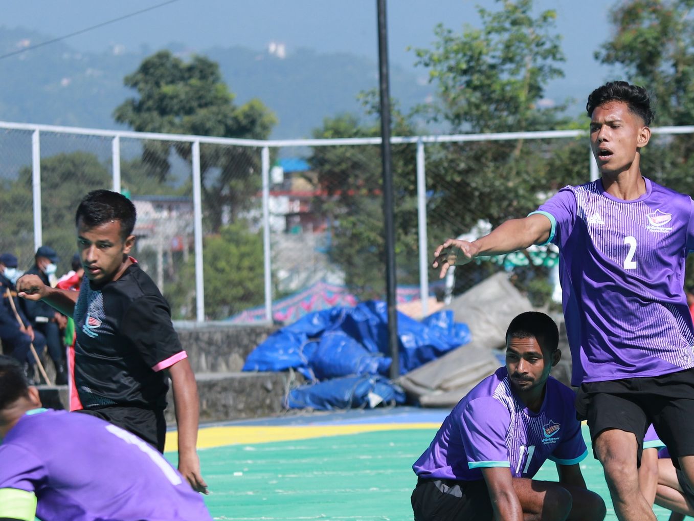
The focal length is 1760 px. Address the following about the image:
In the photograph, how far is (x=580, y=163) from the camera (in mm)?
25282

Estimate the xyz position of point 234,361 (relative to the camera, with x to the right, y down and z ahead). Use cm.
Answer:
(-153, 137, 2396)

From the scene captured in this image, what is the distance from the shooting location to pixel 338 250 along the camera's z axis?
25480 mm

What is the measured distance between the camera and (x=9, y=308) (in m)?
19.9

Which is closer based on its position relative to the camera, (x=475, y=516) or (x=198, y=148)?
(x=475, y=516)

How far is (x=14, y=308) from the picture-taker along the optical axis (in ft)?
65.4

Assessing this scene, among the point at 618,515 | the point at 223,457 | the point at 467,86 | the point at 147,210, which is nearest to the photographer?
the point at 618,515

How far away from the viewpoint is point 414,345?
77.3 ft

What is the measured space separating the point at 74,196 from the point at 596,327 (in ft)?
53.7

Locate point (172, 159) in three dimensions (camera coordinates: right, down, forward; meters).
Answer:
(-2.42, -1.39, 24.64)

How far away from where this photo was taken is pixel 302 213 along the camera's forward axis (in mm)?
25734

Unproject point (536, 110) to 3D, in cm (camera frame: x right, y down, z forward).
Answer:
(363, -287, 3373)

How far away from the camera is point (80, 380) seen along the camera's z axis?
7408mm

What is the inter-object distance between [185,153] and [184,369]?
18107 millimetres

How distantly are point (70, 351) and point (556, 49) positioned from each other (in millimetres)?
28355

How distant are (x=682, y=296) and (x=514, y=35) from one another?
28.0 m

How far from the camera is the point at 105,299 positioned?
7.18m

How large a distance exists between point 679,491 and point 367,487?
4900 millimetres

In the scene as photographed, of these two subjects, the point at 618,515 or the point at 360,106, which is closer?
the point at 618,515

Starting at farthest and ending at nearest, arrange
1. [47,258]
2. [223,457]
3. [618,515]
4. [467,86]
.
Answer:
[467,86]
[47,258]
[223,457]
[618,515]

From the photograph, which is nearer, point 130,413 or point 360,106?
point 130,413

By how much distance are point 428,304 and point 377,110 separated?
1375 centimetres

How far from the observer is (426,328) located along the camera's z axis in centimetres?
2360
